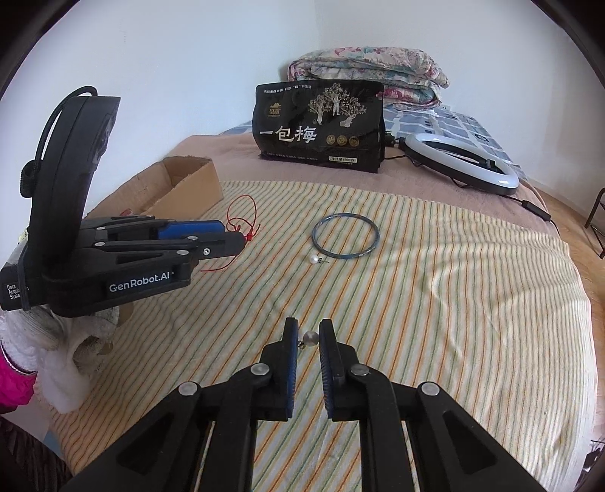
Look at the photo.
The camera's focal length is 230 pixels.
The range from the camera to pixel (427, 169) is 344 mm.
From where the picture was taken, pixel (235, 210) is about 293 mm away.
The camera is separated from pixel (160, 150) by 557 mm.
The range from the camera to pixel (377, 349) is 154 mm.
